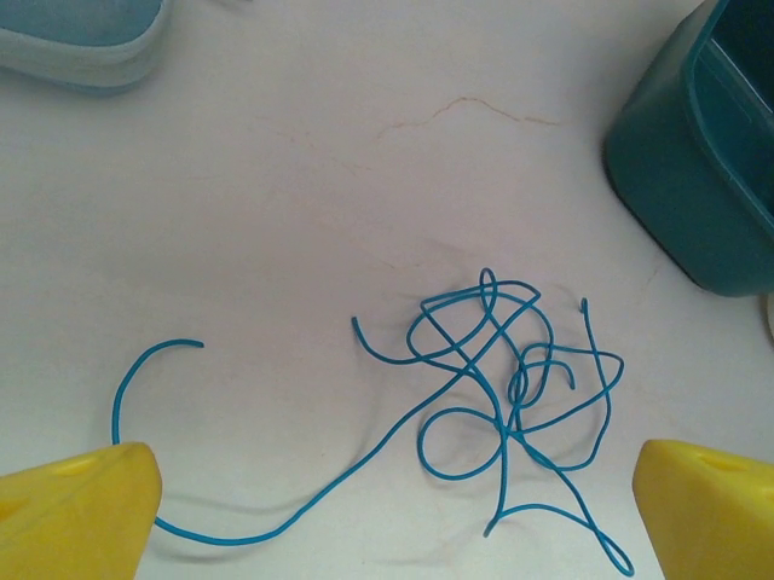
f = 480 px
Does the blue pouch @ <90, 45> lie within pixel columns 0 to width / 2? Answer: yes
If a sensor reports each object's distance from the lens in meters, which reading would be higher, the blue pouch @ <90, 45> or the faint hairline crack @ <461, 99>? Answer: the faint hairline crack
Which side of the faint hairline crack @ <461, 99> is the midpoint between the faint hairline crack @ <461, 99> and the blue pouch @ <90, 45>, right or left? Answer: left
